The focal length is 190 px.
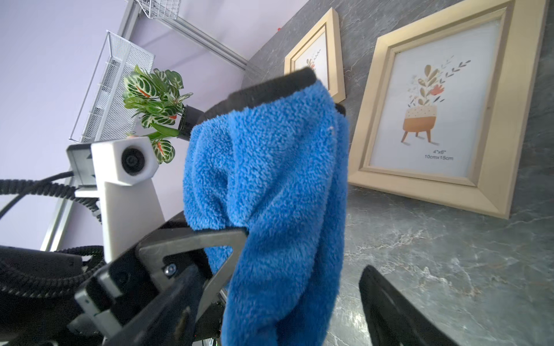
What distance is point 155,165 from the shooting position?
147 mm

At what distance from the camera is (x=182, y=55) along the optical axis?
71.1cm

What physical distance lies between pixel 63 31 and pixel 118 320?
0.784m

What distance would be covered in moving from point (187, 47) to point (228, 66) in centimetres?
16.0

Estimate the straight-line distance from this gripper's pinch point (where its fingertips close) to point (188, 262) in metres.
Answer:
0.076

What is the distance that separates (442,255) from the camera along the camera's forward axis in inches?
7.01

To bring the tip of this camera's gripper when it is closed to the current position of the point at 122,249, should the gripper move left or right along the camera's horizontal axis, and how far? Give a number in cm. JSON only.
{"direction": "left", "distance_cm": 10.7}

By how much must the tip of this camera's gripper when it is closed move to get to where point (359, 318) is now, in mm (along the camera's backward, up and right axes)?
(-128, -107, 89)

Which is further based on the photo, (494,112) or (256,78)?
(256,78)

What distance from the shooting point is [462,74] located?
0.195 meters

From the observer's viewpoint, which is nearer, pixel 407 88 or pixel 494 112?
pixel 494 112

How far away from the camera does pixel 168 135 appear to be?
1.676 ft

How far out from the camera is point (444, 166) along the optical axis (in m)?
0.191

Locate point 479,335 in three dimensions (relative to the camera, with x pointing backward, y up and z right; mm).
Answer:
(-151, -120, 158)

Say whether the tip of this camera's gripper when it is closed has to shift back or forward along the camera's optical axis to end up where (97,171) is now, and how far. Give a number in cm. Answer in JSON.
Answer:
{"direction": "forward", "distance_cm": 2.6}

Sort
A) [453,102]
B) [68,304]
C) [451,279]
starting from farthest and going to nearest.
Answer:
[453,102] → [451,279] → [68,304]

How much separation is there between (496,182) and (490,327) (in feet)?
0.346

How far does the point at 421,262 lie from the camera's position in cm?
18.9

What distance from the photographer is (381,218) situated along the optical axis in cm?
22.8

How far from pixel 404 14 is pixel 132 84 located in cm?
53.7

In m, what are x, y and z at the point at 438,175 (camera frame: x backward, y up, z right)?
(-0.193, -0.005, 0.161)

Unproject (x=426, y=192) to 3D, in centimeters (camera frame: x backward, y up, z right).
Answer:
(-19.7, -2.1, 15.2)

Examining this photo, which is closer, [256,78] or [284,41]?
[284,41]

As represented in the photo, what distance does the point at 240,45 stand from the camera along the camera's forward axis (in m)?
0.750

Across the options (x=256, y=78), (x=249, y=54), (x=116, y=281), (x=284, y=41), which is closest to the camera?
(x=116, y=281)

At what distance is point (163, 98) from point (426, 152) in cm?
53.8

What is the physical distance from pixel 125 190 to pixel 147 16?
739mm
